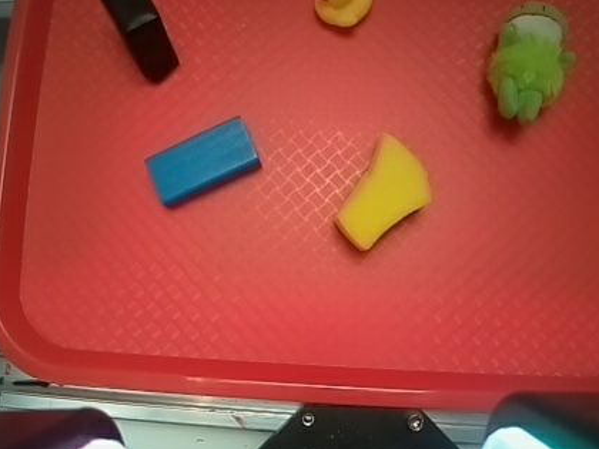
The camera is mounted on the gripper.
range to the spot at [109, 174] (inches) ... 11.2
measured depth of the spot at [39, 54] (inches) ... 11.7
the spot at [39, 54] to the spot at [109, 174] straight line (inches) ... 3.7
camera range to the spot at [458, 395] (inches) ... 9.9
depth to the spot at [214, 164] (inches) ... 10.6
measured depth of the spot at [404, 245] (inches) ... 10.9
